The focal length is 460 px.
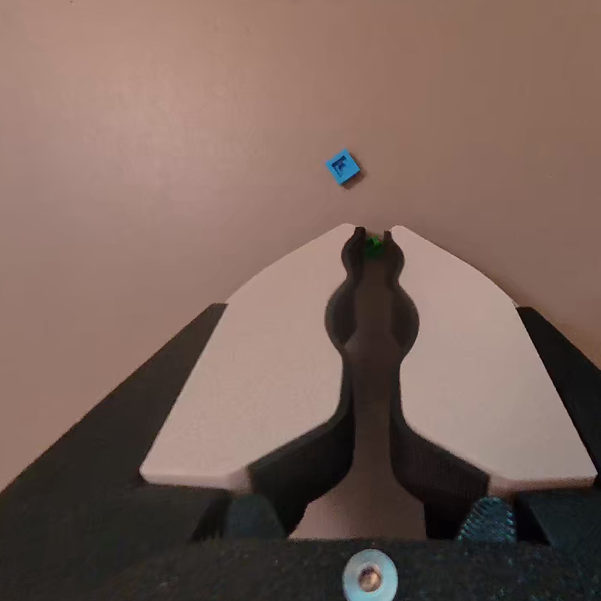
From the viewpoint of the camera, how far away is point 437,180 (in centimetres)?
13.8

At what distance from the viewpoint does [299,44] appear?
0.141 metres

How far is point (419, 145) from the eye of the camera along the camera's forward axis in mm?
137

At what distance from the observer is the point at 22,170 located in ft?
0.535

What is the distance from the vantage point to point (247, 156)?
0.149 metres

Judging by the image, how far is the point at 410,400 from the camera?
7.4 centimetres

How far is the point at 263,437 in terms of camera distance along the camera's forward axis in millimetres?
72

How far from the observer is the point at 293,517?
7.8 cm

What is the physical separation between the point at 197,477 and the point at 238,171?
0.105 m

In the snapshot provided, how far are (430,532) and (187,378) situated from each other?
11.2 centimetres

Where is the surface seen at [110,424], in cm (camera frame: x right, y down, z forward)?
(-2.7, 1.8, 7.7)

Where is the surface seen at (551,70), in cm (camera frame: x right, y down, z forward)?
(7.8, -7.2, 12.6)

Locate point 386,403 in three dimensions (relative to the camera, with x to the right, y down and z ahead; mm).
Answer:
(30, 33, 151)

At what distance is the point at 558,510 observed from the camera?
57 mm
